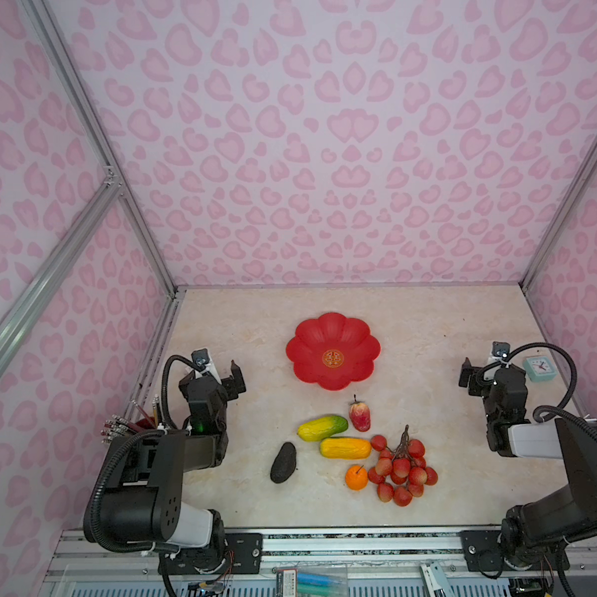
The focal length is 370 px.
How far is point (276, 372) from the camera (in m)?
1.03
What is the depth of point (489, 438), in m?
0.74
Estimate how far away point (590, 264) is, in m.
0.99
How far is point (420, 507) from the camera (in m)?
0.81
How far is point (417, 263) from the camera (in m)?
1.21
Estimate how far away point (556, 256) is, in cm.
112.3
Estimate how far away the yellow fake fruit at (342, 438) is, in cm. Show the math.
Edge pixels: (324, 438), (361, 438)
Real size ≈ 8.8 cm
Size in the image = 361 - 324 = 37 px
Distance from the camera = focal length · real size / size in the image = 370 · 8.8 / 37 = 88.0 cm
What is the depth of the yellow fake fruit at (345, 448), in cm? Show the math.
Edge pixels: (318, 448), (372, 448)
Real size ≈ 12.5 cm
Size in the image = 372 - 318 = 54 px
Distance from the camera = focal length · real size / size in the image = 370 · 12.5 / 54 = 85.6 cm
